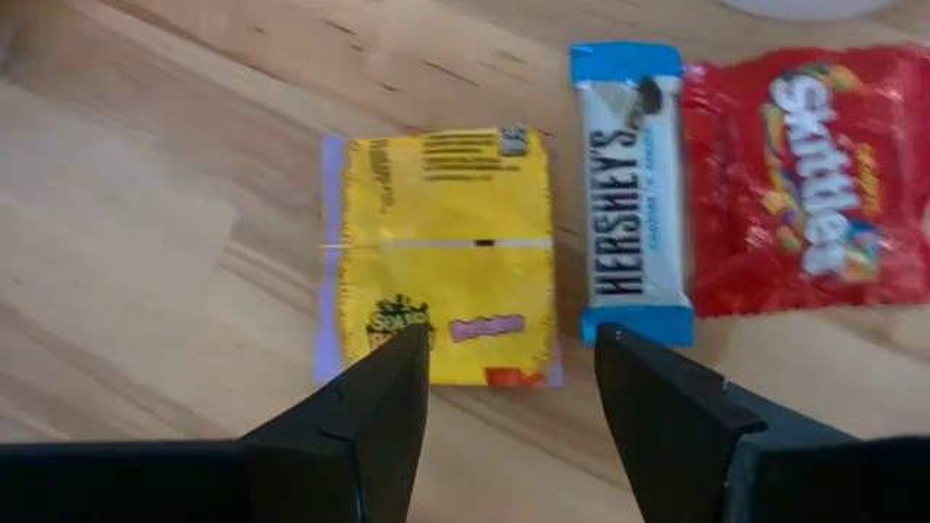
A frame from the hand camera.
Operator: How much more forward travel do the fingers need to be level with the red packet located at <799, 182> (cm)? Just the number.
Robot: 4.2
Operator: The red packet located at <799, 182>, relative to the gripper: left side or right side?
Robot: right
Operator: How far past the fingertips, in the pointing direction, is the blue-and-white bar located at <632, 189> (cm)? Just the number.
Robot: 4.9
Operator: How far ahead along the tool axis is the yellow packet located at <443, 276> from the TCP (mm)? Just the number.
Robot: 45
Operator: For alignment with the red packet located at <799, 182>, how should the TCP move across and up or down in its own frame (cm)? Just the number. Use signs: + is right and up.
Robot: (8.5, 2.9)
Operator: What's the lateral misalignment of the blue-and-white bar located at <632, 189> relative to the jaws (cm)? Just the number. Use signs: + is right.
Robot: 3.8
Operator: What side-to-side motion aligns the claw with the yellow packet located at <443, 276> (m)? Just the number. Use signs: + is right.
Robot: -0.021
